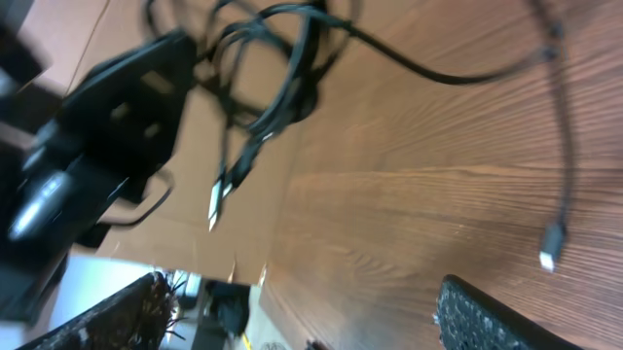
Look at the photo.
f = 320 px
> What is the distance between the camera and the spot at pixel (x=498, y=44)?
Approximately 44.8 cm.
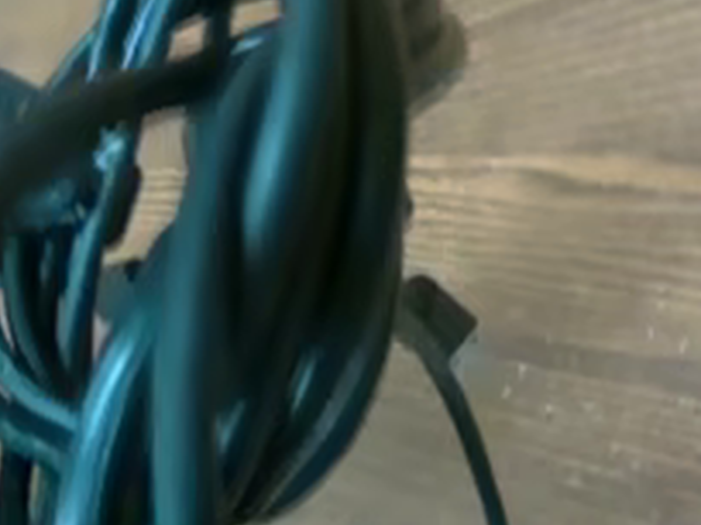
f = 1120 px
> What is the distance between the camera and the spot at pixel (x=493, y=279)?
Approximately 46.0 cm.
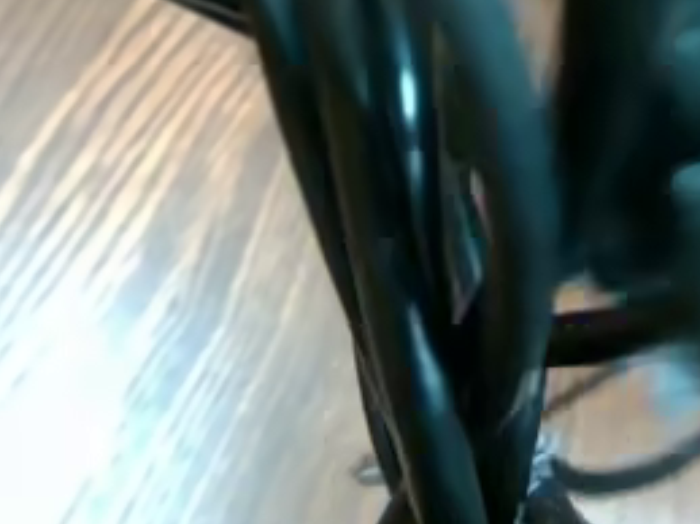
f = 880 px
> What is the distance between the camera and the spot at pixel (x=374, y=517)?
Approximately 32.4 cm.
